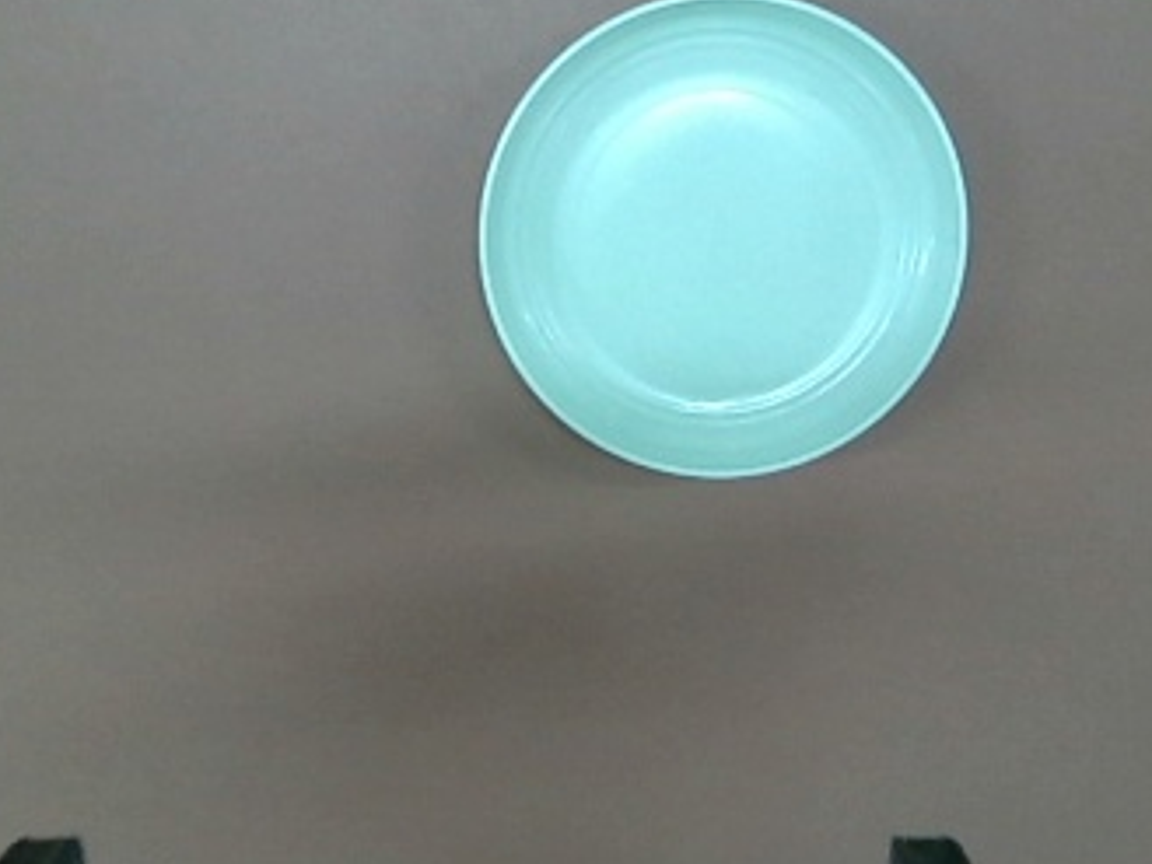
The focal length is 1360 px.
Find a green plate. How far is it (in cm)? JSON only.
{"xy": [726, 225], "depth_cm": 56.5}
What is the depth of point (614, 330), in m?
0.571
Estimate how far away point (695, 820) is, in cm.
61.6
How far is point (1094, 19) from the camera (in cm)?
55.9
